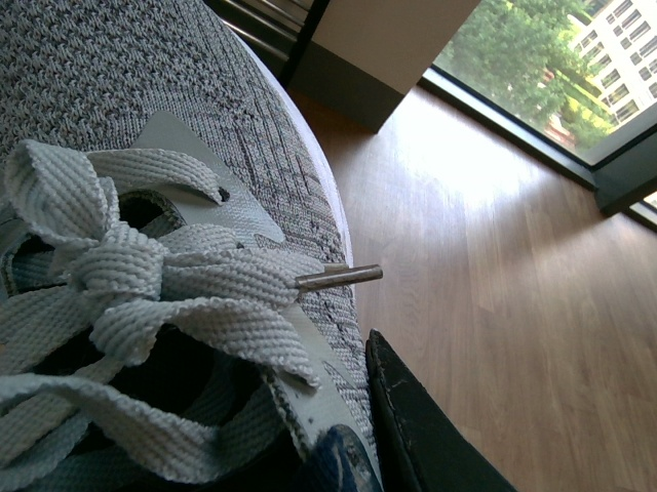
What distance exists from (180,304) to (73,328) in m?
0.022

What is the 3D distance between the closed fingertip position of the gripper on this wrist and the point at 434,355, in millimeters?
626

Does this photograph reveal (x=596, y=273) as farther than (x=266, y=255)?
Yes

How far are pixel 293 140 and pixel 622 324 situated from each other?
119.3 cm

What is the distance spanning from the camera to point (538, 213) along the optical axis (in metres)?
1.108

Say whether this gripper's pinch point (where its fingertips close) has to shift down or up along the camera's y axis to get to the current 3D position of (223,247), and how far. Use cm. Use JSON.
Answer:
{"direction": "up", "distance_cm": 2.3}

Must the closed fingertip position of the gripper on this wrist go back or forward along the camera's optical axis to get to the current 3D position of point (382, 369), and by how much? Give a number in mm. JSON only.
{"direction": "back", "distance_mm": 20}

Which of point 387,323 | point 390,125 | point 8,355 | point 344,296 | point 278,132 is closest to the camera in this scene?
point 8,355

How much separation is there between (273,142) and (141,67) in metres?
0.040

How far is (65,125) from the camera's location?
9.4 centimetres

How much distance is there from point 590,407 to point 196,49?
94.9 centimetres

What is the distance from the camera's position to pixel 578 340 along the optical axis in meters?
0.888

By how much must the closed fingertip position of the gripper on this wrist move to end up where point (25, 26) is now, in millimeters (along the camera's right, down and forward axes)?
(-86, -80, 4)

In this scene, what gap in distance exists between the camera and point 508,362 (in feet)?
2.472

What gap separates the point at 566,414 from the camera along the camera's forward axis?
754 mm

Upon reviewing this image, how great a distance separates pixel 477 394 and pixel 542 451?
14.8 cm

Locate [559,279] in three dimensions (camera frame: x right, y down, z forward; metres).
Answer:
(0.559, 0.069, 0.983)

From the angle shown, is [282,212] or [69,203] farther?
[282,212]

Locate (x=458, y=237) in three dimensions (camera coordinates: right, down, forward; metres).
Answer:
(0.276, -0.029, 0.871)

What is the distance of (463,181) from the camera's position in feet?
3.275

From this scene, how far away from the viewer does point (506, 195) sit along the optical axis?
107.5cm

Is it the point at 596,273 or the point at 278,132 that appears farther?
the point at 596,273

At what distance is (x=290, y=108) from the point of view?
12.5 cm

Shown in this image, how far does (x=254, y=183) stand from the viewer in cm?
9.9

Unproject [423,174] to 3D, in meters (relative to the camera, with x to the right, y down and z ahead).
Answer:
(0.215, -0.174, 0.930)

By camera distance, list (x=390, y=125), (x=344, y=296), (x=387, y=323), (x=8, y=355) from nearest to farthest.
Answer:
(x=8, y=355), (x=344, y=296), (x=387, y=323), (x=390, y=125)

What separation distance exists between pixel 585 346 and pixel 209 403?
40.23 inches
